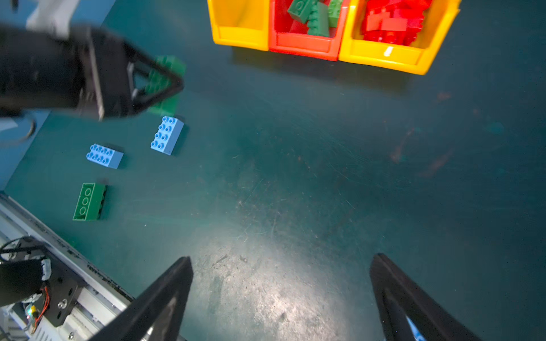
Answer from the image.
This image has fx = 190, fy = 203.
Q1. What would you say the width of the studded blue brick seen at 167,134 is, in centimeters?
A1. 3.9 centimeters

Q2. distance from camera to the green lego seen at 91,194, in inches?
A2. 14.0 inches

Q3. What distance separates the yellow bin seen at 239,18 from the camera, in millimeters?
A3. 406 millimeters

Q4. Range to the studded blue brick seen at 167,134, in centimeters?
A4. 35.3 centimeters

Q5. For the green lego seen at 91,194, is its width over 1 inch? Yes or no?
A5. Yes

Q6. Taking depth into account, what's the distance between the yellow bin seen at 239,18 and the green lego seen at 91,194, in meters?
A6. 0.437 meters

